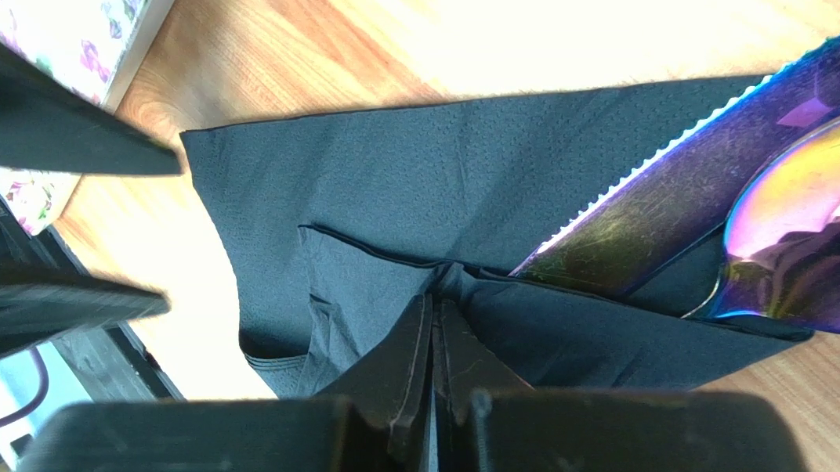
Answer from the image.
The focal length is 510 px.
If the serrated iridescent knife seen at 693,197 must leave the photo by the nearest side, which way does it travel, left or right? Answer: Right.
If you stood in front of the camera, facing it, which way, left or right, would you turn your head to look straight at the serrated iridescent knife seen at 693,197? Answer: Left.
